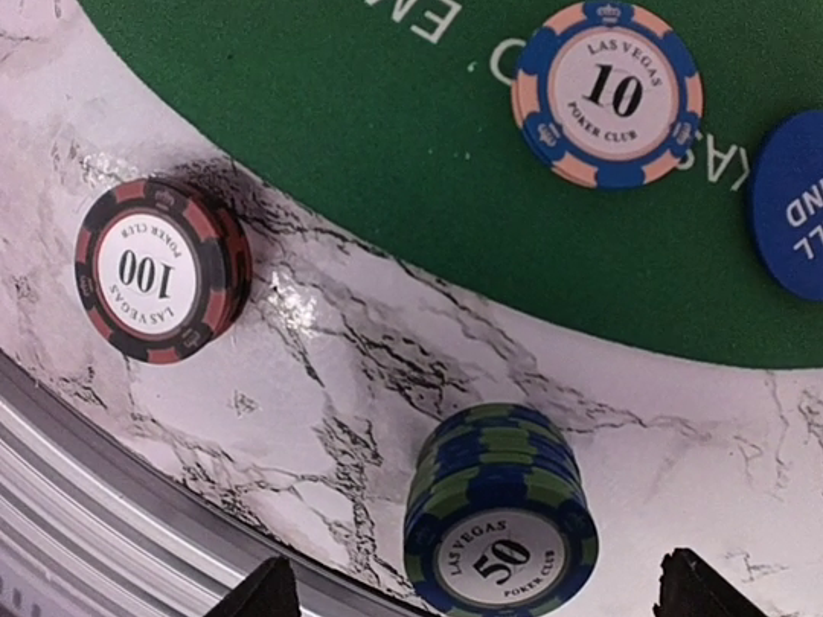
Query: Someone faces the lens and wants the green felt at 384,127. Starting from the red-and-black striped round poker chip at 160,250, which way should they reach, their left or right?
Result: Left
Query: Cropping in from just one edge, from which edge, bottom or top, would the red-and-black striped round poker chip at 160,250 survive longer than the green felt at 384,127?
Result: Top
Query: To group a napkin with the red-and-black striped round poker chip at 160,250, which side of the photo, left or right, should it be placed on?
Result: Left
